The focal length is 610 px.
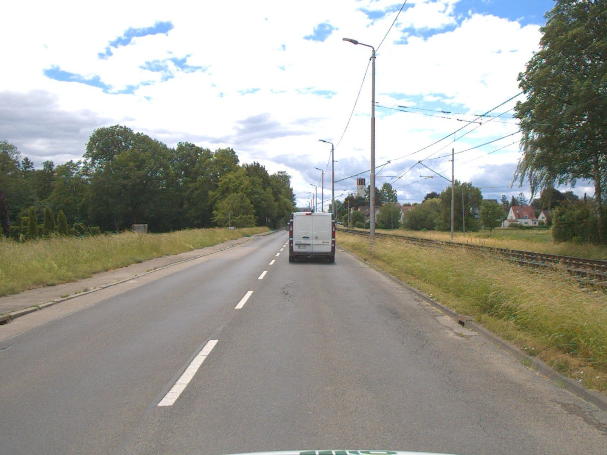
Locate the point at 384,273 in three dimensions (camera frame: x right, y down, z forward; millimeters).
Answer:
(2574, 1387, 19493)

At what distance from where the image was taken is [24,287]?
14268mm

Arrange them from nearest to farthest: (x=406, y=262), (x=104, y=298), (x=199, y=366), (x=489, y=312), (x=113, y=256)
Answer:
(x=199, y=366)
(x=489, y=312)
(x=104, y=298)
(x=406, y=262)
(x=113, y=256)

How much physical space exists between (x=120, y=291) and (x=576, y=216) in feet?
130

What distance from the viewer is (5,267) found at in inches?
579

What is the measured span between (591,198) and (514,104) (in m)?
10.2

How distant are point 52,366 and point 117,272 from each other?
1326cm

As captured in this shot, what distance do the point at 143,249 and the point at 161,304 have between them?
48.7 ft

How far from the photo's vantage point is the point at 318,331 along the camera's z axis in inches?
348

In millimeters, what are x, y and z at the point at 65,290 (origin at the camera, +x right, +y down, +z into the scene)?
(-5599, 1417, 14532)

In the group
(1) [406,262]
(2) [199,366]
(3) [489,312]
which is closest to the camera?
(2) [199,366]

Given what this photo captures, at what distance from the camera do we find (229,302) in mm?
12204

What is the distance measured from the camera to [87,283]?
16767mm

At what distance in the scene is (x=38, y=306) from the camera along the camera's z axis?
11519 millimetres

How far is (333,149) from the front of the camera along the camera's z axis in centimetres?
5869

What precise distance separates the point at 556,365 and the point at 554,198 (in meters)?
42.4

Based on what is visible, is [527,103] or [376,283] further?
[527,103]

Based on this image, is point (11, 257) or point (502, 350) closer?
point (502, 350)

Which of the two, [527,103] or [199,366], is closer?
[199,366]

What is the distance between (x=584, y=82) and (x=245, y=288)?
25971 millimetres

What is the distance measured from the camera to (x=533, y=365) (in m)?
6.83

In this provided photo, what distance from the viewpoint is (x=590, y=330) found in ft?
20.8

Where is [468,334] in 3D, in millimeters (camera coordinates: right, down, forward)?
(2363, 1458, 8736)
